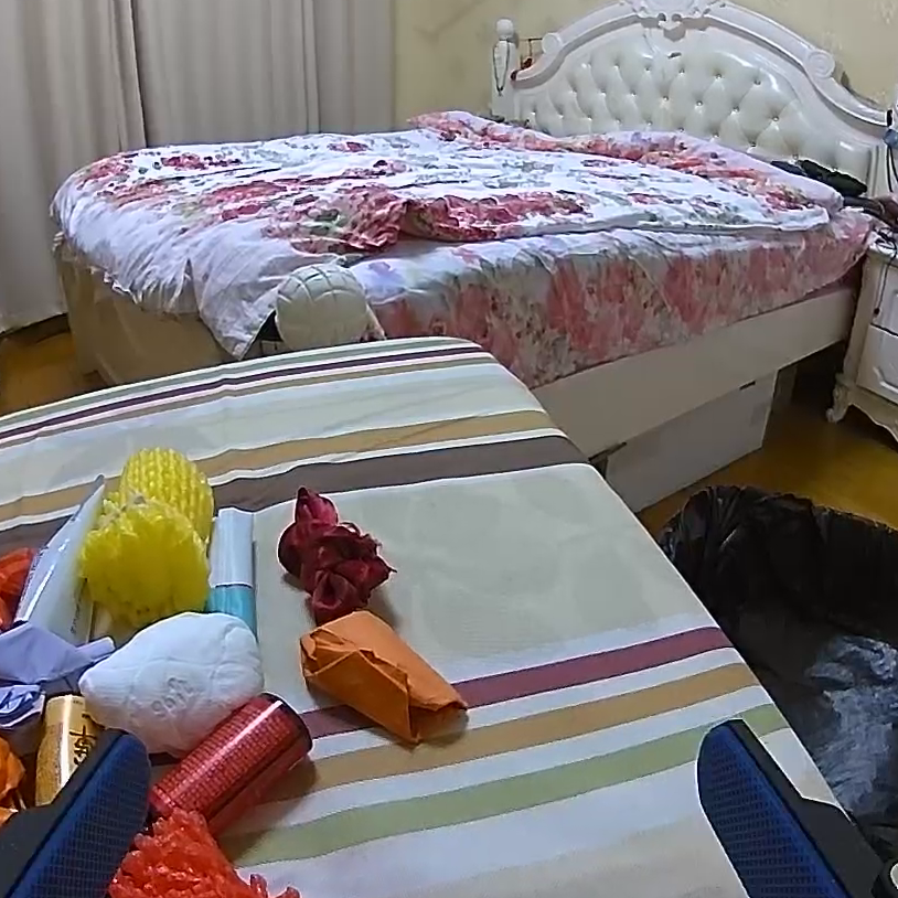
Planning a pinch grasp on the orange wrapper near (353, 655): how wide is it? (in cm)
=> ~2.7 cm.
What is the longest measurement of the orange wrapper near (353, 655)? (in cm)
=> ~5.1 cm.
